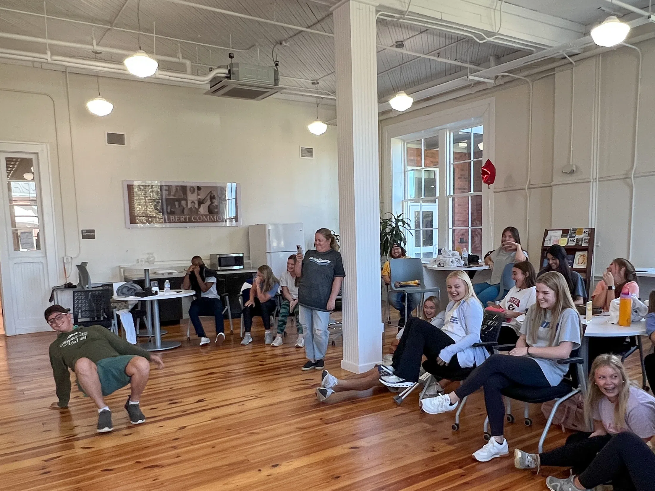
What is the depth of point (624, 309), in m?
3.592
